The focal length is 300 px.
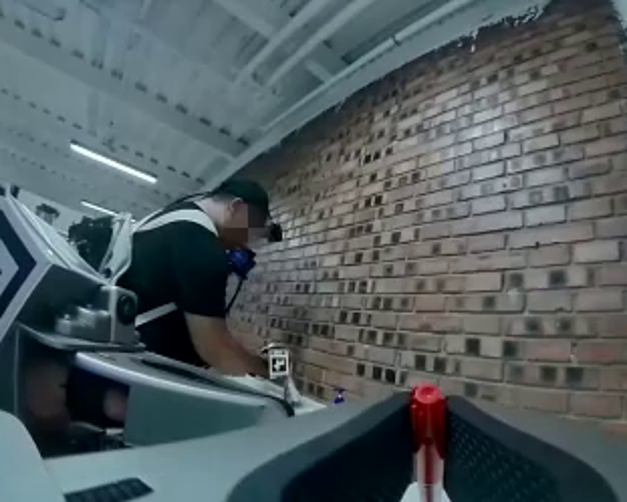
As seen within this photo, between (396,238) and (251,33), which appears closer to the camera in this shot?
(396,238)

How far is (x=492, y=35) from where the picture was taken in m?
1.00

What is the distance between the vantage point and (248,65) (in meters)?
2.02

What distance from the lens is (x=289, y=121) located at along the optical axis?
240.5 cm

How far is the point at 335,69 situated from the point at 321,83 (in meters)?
0.25

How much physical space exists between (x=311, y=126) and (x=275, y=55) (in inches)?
22.28

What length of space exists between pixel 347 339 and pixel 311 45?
5.535 feet

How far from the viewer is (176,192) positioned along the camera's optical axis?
501.5 cm

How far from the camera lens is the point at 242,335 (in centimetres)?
197.2

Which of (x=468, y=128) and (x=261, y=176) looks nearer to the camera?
(x=468, y=128)

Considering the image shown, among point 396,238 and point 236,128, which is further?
point 236,128

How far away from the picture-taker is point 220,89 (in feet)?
9.16

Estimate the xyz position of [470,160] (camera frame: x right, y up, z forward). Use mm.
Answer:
(514, 320, 916)

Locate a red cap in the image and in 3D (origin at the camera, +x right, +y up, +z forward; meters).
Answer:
(426,412), at (0.034, -0.056, 0.092)

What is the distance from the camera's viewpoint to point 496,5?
102.3cm

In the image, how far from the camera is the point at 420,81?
1.30 metres

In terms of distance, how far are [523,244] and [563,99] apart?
1.706 ft

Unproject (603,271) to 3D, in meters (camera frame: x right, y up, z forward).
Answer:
(0.654, -0.051, 0.484)
